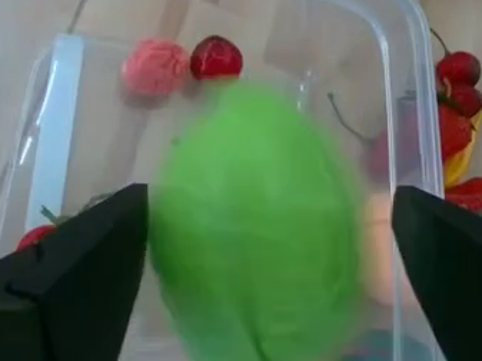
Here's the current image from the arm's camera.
The dark-red cherry seen at (216,55) sits 106 millimetres from the gripper's fingertips.
